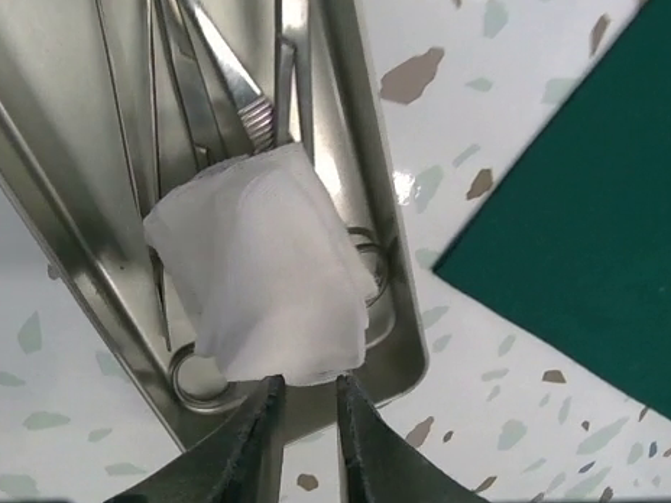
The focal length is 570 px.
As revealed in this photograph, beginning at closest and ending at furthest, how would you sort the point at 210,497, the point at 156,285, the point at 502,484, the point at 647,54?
the point at 210,497, the point at 156,285, the point at 647,54, the point at 502,484

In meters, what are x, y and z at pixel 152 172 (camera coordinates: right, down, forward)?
(-0.051, -0.022, 0.160)

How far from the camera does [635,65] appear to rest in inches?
7.76

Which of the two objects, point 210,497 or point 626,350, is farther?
point 626,350

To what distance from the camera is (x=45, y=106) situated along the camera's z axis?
0.144m

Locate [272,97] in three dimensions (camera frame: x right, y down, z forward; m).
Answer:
(-0.017, -0.043, 0.160)

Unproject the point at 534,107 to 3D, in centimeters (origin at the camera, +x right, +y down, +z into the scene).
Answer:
(6.7, -4.9, 19.3)

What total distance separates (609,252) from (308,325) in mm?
145

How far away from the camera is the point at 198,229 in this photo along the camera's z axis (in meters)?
0.148

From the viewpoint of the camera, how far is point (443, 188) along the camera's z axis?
19.6cm

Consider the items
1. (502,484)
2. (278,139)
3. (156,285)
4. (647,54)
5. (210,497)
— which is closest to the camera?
(210,497)

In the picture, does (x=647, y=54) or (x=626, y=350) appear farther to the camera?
(x=626, y=350)

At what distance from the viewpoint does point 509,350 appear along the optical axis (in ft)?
0.819

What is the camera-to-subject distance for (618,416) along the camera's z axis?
1.015ft

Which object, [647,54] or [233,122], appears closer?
[233,122]

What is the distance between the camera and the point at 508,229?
0.699 feet

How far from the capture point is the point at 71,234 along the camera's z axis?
0.521 feet

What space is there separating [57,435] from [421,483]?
0.163 m

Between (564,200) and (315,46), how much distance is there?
0.378ft

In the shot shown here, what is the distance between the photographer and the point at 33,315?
0.556ft

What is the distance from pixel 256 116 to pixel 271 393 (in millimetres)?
72

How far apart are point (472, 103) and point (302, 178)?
69 mm
